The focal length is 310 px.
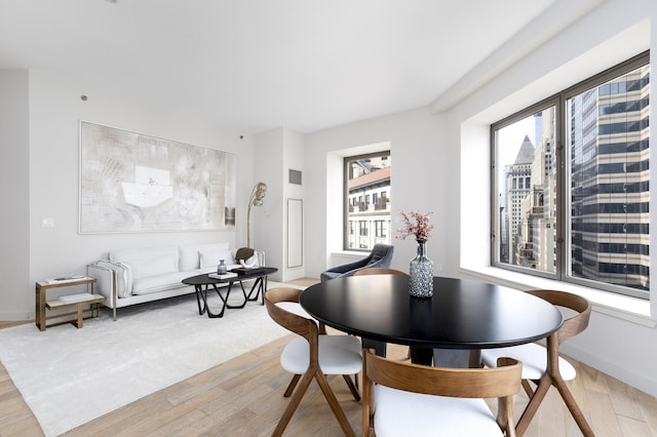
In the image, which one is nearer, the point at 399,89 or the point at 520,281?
the point at 520,281

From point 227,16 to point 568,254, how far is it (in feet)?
13.6

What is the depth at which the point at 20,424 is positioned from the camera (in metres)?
1.86

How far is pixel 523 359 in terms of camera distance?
5.47ft

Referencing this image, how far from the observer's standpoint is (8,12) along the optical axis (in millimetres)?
2730

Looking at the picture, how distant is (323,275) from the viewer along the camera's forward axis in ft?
14.4

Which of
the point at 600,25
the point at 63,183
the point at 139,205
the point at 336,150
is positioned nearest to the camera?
the point at 600,25

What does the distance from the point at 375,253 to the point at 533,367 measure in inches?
127

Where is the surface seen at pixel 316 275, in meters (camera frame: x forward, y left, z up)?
(6.37, 0.24, -1.17)

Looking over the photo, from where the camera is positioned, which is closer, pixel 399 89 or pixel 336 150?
pixel 399 89

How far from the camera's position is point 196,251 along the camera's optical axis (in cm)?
520

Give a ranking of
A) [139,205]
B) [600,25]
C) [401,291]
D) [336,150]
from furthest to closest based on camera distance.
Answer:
[336,150]
[139,205]
[600,25]
[401,291]

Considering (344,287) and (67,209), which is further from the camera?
(67,209)

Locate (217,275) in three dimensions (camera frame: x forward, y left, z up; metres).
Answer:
(4.24, 1.53, -0.78)

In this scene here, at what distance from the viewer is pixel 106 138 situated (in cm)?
444

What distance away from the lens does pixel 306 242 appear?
6488 millimetres

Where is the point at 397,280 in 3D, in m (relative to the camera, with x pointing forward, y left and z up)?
(2.35, -0.53, -0.47)

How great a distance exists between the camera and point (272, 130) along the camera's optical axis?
6273mm

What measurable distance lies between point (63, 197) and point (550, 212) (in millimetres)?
6026

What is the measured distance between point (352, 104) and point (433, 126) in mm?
1343

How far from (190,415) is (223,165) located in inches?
187

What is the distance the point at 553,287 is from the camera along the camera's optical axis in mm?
3125

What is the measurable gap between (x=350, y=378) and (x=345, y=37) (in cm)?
307
